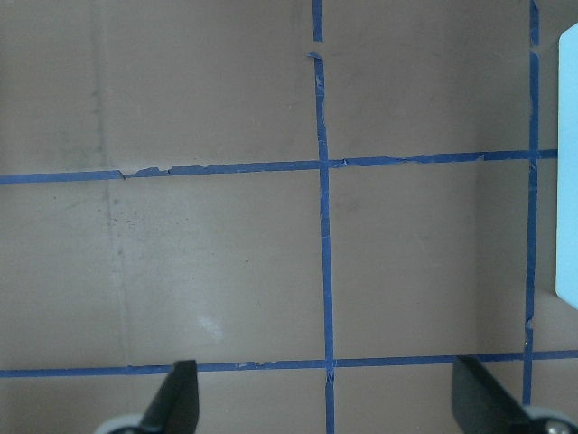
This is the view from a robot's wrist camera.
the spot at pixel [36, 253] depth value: 50 cm
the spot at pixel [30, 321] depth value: 51 cm
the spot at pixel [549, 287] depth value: 49 cm
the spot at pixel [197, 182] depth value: 48 cm
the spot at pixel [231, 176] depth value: 48 cm
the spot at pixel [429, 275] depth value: 49 cm
